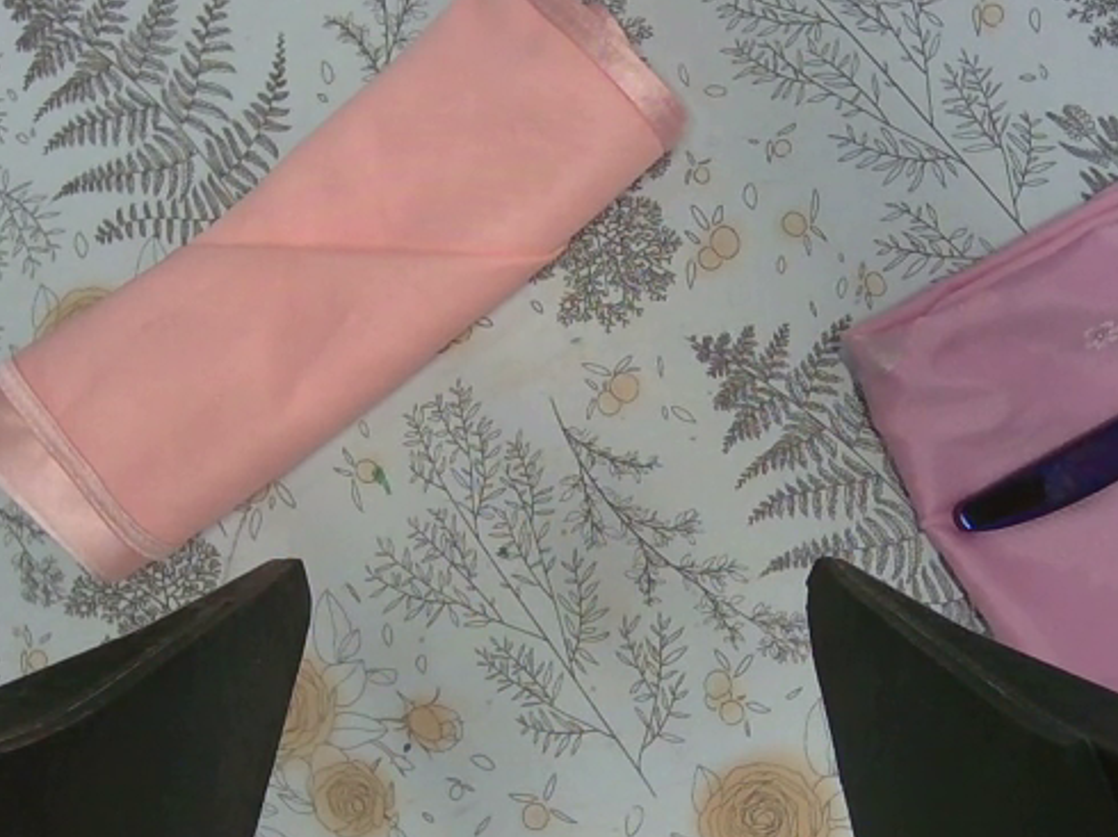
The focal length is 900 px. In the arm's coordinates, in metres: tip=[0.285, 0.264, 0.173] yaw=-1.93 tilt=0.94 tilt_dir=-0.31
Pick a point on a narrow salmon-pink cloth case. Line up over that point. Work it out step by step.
Narrow salmon-pink cloth case: pixel (163, 404)
Going straight down, the gripper lands at: (593, 552)
Gap right in the picture ≈ -0.140 m
Gap up in the picture ≈ 0.049 m
Picture right, in the arm's axes = (cos(yaw), sin(yaw)) = (cos(-1.93), sin(-1.93)) = (-0.352, -0.936)
Picture up, in the arm's axes = (-sin(yaw), cos(yaw)) = (0.936, -0.352)
Move = gap right * picture right + gap up * picture up = -0.140 * (-0.352, -0.936) + 0.049 * (0.936, -0.352) = (0.095, 0.114) m
New position = tip + move = (0.285, 0.264) + (0.095, 0.114) = (0.380, 0.378) m
Length of the move = sqrt(0.095^2 + 0.114^2) = 0.148 m
Lined up before moving (within 0.02 m)? 0.148 >= 0.02, so no
